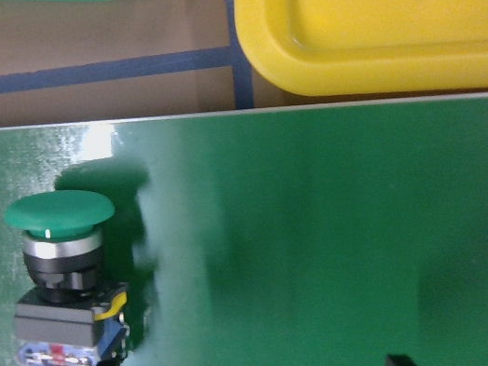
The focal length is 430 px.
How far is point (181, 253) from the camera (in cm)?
17.6
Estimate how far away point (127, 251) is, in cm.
18.0
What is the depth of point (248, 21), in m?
0.194
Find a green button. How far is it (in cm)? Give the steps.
Position in the image: (63, 213)
Opposite edges: (6, 214), (113, 214)
Apparent span = 113 - 6 = 107 px
Physical span ≈ 3.9 cm
Distance from the camera = focal length × physical span / apparent span = 430 × 3.9 / 107 = 15.7 cm
